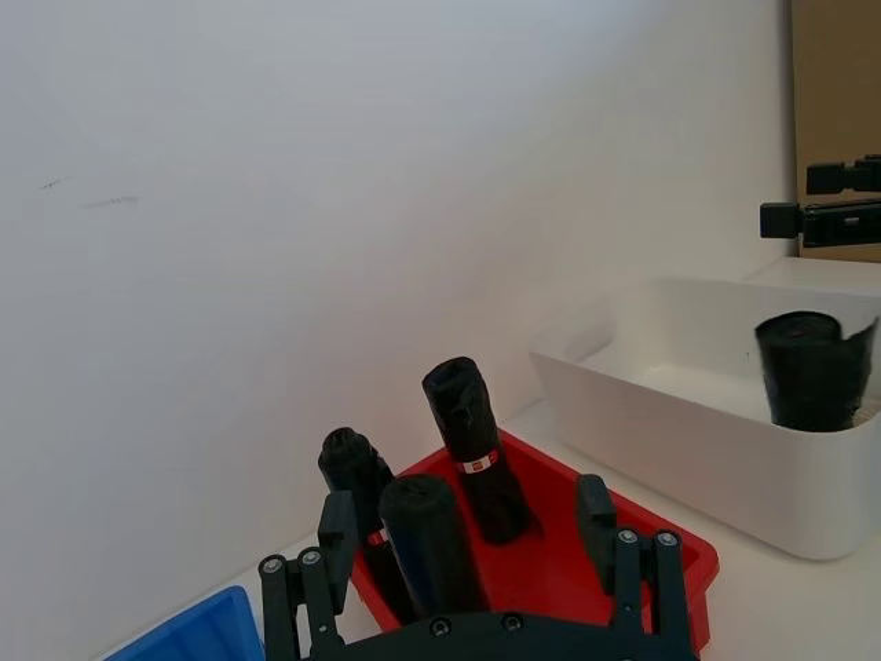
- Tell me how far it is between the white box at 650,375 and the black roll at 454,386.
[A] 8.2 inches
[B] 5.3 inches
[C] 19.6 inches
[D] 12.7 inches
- D
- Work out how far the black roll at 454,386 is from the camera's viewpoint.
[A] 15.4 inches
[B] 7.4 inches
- A
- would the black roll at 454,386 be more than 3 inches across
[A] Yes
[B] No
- B
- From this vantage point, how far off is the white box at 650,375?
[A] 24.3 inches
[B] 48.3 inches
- A
